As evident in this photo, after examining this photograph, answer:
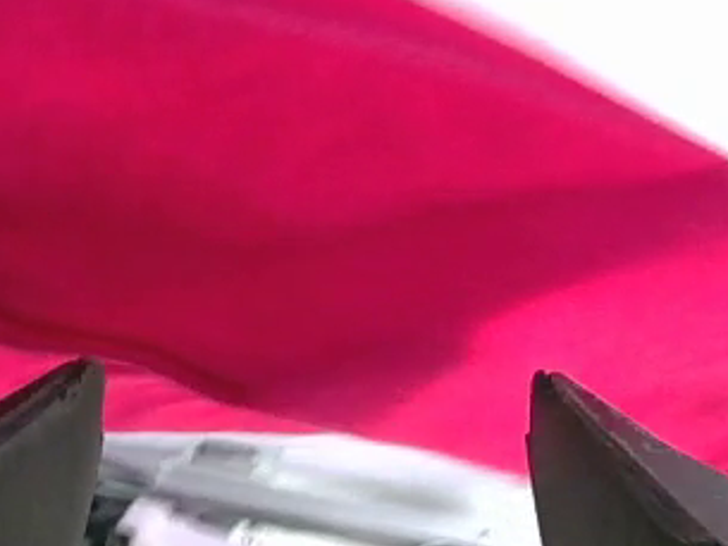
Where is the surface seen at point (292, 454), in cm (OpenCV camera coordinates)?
(-7.7, 19.5, 100.6)

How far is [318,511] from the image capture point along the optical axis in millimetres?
1003

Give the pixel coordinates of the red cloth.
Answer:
(309, 196)

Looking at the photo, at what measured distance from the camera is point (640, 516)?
9.2cm

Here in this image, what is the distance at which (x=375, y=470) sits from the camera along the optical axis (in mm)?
1036

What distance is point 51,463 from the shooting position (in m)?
0.123

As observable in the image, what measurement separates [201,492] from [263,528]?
2.86 inches

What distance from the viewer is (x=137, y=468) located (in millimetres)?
928

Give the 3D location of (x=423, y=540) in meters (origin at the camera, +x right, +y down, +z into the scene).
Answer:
(0.066, 0.299, 1.044)

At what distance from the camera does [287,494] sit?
3.292 ft

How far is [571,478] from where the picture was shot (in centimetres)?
12.1

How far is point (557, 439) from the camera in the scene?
5.17 inches
